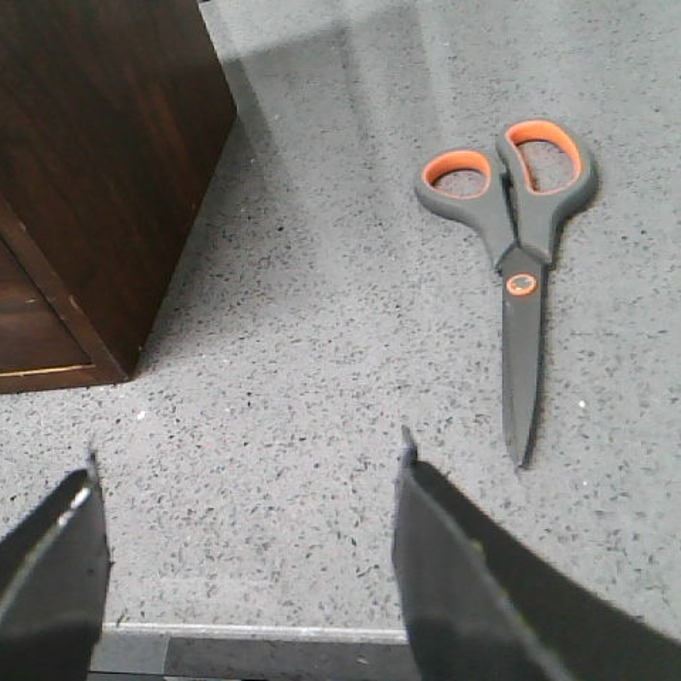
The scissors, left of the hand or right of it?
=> right
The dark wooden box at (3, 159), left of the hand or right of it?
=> left
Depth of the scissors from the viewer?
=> 31 centimetres
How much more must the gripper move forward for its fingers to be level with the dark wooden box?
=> 16 centimetres
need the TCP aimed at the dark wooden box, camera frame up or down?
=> up
